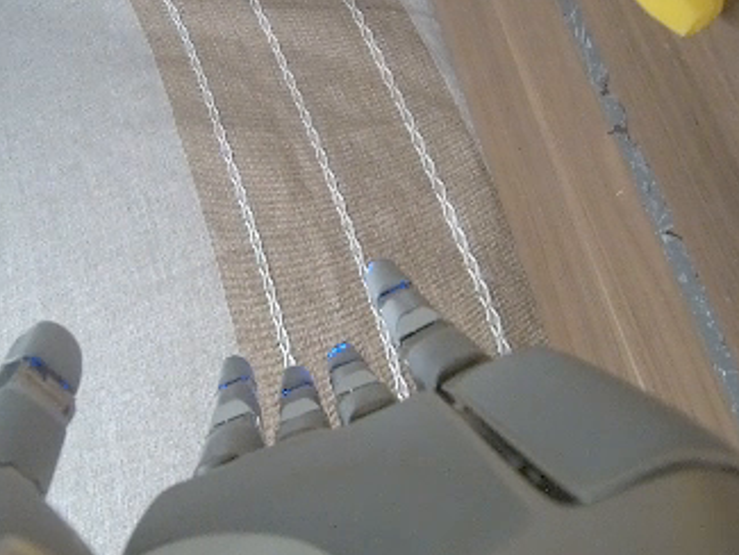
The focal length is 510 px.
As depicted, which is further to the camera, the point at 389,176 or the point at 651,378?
the point at 389,176

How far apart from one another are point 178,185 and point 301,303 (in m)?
0.224

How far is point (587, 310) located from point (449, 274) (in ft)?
0.540

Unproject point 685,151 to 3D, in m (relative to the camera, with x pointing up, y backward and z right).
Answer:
(0.051, -0.264, 0.139)

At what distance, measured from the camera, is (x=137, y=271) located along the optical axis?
0.596 m

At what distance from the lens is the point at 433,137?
61.2 cm

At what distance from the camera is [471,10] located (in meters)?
0.512

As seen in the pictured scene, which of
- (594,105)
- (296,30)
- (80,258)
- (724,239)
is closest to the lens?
(724,239)

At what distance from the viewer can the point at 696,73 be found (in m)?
0.244

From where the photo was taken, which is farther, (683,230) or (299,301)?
(299,301)

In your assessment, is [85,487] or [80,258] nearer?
[85,487]

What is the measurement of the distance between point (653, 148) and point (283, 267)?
38.1cm

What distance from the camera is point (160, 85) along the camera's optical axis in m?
0.679

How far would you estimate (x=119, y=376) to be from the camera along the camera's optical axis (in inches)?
21.92

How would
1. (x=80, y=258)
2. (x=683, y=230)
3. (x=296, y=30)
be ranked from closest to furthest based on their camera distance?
1. (x=683, y=230)
2. (x=80, y=258)
3. (x=296, y=30)

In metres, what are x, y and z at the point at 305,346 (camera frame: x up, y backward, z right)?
(-0.070, -0.549, -0.073)

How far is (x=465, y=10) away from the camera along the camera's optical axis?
531mm

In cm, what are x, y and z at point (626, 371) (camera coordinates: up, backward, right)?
(-6.1, -38.7, 17.2)

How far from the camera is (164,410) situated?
1.773 ft

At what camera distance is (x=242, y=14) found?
2.266ft

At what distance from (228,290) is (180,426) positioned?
0.152 m

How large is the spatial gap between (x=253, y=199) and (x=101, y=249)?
0.691 ft
